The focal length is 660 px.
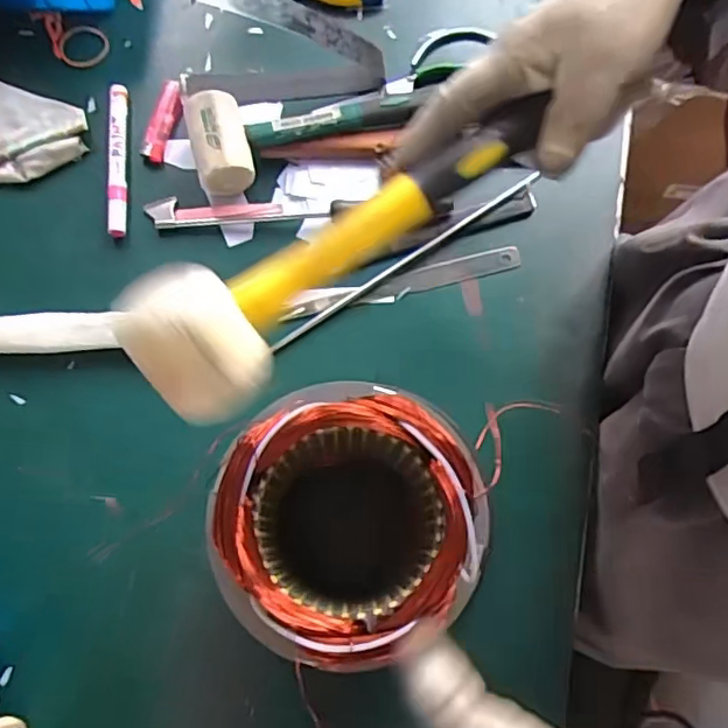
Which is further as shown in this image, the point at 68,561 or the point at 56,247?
the point at 56,247

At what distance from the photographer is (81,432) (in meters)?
0.541

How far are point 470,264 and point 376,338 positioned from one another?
104 mm

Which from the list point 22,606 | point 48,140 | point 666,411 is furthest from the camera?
point 48,140

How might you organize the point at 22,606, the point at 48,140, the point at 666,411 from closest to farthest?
the point at 666,411 < the point at 22,606 < the point at 48,140

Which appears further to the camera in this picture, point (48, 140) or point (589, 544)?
point (48, 140)

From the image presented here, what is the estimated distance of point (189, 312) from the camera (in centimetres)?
26.8

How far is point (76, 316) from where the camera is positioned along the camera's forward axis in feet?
1.759

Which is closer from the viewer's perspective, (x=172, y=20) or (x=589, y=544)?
(x=589, y=544)

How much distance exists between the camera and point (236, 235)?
57.6 centimetres

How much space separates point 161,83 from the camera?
61.9cm

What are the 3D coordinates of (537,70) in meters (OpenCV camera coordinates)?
(0.078, -0.133, 0.299)

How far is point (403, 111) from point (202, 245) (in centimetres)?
21.2

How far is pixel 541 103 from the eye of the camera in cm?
31.2

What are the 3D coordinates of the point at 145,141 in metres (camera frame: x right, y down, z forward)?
(-0.198, -0.201, 0.598)

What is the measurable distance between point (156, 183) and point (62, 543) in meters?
0.317

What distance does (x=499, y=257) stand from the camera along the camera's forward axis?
0.569 metres

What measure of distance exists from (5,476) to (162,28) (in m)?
0.438

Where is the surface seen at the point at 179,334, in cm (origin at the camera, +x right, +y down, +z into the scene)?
(-7.4, -1.2, 26.5)

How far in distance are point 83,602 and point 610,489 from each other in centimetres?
40.6

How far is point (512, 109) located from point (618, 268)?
0.950 ft

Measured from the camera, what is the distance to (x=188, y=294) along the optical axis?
271 millimetres

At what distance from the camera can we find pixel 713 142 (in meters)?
1.159
